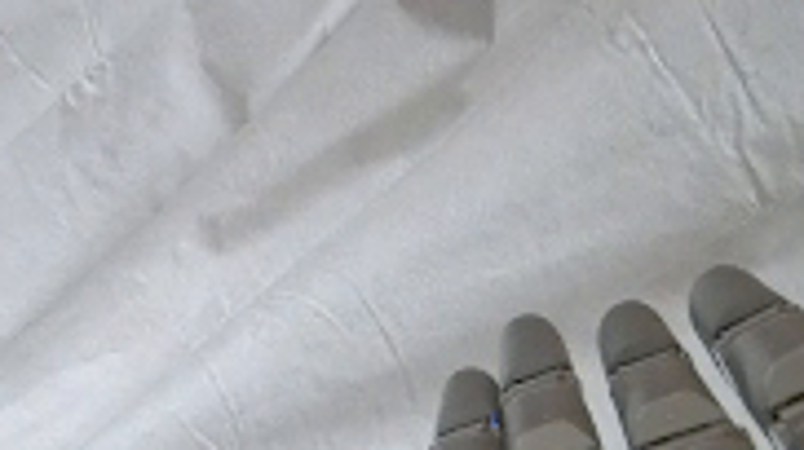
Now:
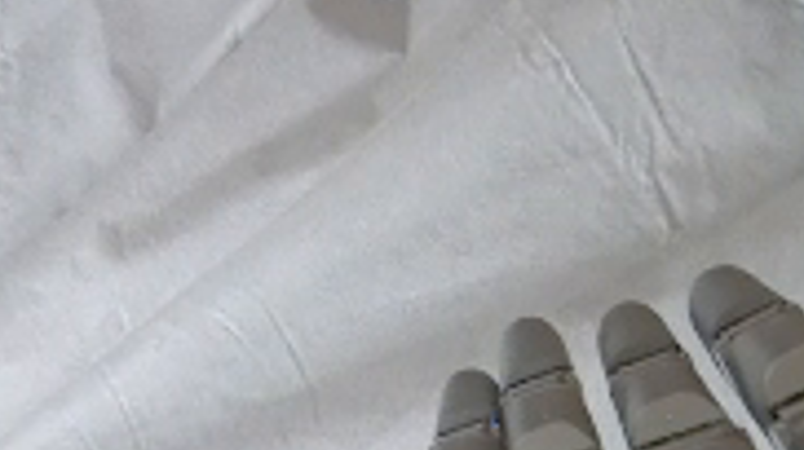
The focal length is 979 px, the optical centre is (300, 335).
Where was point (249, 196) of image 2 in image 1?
[342, 185]
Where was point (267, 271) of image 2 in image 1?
[359, 256]
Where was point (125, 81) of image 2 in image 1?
[217, 79]
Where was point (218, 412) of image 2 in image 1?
[315, 394]
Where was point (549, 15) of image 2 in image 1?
out of view
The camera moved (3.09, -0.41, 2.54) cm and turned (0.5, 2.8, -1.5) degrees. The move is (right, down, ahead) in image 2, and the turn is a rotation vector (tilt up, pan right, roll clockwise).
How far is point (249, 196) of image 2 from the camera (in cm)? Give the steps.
Match in image 1: (342, 185)
Lens distortion: small, but non-square pixels can throw off triangulation
Depth by eye ≈ 62.8 cm
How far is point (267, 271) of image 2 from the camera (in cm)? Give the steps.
Match in image 1: (359, 256)
Lens distortion: small
With the camera's turn undone = (359, 256) rotated by (-0.5, -2.8, 1.5) degrees = (313, 266)
Parallax in x = 313 − 267 = 46 px
Pixels from centre = 313 − 300 = 13 px
Depth = (focal length × move right − pixels from centre × move ahead) / parallax = (979 × 3.09 − 13 × 2.54) / 46 = (3025.11 − 33.02) / 46 = 2992.09 / 46 = 65.0 cm
